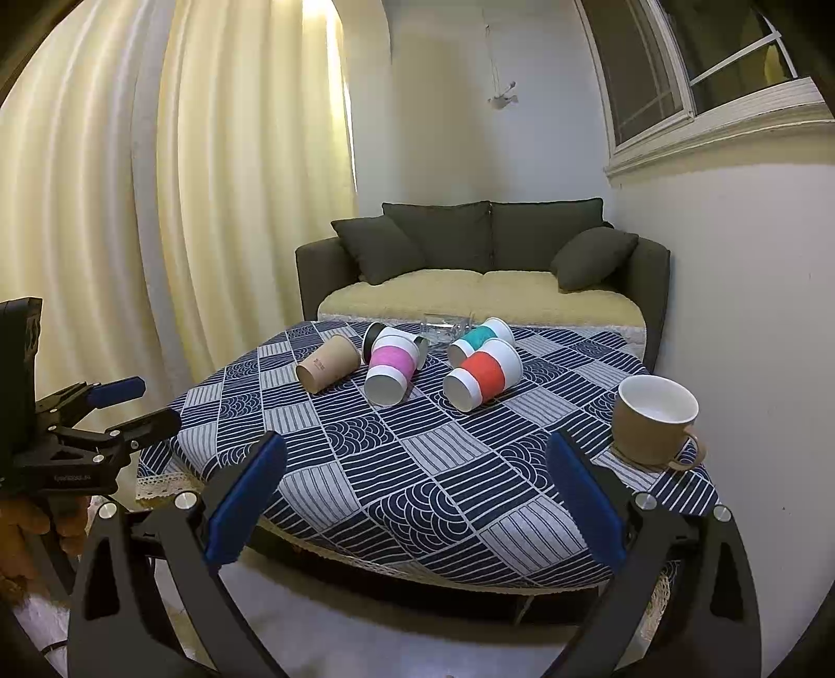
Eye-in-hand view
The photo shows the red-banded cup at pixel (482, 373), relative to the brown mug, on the left.
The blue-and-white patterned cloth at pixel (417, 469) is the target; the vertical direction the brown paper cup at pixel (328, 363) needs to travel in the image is down.
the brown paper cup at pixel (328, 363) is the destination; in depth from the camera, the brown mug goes farther
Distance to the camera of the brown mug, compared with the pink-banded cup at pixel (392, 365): closer.
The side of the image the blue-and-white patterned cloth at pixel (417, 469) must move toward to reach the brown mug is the right.
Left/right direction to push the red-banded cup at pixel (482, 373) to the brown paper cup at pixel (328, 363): left.
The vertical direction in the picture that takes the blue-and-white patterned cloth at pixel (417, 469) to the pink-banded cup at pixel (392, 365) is up.
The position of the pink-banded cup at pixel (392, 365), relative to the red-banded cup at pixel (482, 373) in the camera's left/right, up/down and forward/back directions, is 4 inches to the left, 0 inches up and 1 inch forward.
